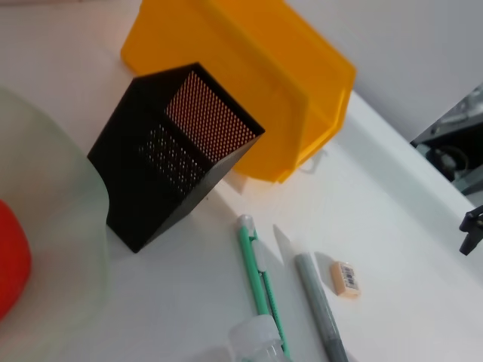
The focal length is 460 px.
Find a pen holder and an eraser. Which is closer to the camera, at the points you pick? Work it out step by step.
Pen holder: pixel (176, 132), depth ≈ 27.5 cm
Eraser: pixel (346, 284), depth ≈ 42.8 cm
Comparison: 27.5 < 42.8
Closer to the camera: pen holder
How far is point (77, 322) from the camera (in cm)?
24.3
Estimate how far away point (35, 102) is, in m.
0.372
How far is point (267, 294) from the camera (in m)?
0.379
